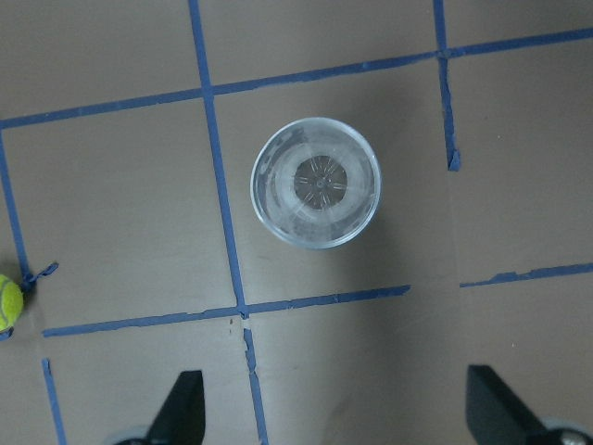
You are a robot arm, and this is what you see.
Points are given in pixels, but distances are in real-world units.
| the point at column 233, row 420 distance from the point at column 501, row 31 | 50.8 cm |
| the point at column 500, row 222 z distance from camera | 45.1 cm |
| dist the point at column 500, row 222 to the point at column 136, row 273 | 40.0 cm |
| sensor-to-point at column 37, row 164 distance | 47.2 cm |
